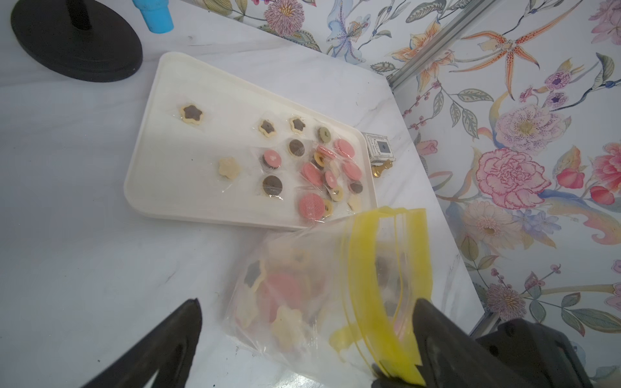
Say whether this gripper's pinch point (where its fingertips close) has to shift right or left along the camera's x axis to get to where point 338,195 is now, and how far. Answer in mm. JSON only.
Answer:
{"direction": "right", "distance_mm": 55}

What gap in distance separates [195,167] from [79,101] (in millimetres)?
134

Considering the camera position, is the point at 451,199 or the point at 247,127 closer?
the point at 247,127

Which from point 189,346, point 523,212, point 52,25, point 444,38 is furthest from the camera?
point 444,38

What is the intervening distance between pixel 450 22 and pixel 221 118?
70.5 centimetres

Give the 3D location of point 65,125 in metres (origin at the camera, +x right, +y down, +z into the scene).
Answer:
(-0.256, -0.063, 0.230)

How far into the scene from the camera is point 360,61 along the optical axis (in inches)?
26.10

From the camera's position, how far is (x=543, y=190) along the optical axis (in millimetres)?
514

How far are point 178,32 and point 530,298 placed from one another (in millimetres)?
929

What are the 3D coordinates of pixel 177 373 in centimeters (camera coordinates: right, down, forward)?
(-4.8, 6.4, 8.1)

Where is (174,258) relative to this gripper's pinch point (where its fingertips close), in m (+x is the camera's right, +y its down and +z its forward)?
(-0.148, 0.021, 0.146)

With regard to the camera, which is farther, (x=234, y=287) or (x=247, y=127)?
(x=247, y=127)

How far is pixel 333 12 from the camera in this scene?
503 mm

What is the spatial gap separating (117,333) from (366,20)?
70.0 centimetres

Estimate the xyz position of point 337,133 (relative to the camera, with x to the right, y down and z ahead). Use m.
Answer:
(0.064, -0.112, 0.464)

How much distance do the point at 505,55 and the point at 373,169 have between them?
0.460 m

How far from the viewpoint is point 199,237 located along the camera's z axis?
261 mm

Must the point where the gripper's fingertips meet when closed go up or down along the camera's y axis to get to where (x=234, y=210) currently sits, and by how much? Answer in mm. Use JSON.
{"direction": "up", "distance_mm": 23}

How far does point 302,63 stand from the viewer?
502 mm

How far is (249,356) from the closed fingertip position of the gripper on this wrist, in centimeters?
21.0

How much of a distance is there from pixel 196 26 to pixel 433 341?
0.486 metres

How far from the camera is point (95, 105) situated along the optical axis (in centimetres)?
25.0

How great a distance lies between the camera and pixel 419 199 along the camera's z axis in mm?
575

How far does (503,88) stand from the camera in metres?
0.563

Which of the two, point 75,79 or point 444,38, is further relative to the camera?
point 444,38

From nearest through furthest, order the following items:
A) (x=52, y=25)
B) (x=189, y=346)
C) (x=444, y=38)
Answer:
1. (x=189, y=346)
2. (x=52, y=25)
3. (x=444, y=38)

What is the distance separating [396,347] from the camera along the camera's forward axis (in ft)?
0.328
